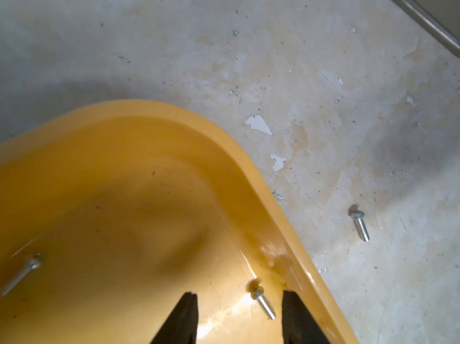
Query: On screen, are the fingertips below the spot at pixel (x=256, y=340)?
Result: No
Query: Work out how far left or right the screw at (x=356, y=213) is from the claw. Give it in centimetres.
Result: 8.2 cm to the right
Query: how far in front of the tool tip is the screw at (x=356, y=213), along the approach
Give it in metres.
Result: Approx. 0.075 m
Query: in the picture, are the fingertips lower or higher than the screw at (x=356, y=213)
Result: Lower
